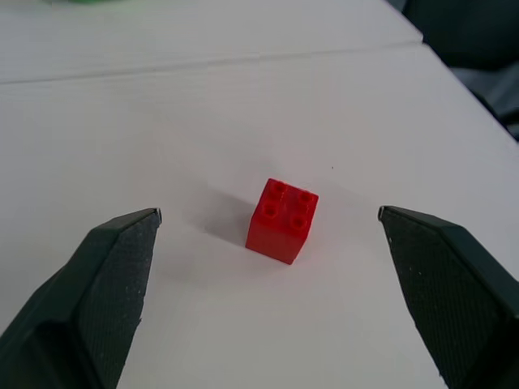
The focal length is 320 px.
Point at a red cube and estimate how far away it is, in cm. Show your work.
Pixel: (285, 210)
Endpoints: (268, 255), (295, 187)
Size in pixels = sqrt((295 - 268)**2 + (255 - 187)**2) = 73 px
Real size ~ 4.2 cm
Distance from the camera = focal length * real size / size in pixels = 320 * 4.2 / 73 = 18.4 cm
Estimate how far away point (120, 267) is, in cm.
7.3
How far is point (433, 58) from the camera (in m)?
0.36
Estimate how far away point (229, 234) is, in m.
0.19
